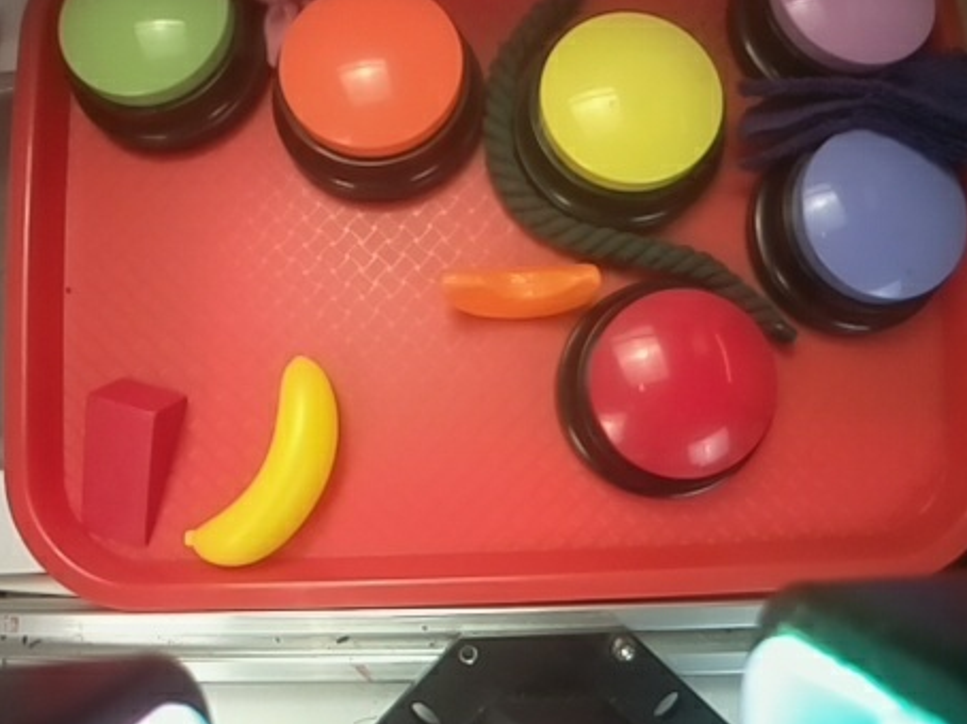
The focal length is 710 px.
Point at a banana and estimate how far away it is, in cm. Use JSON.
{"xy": [280, 499], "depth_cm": 27.4}
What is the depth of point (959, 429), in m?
0.305
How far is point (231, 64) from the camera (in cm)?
27.9
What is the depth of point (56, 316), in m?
0.290
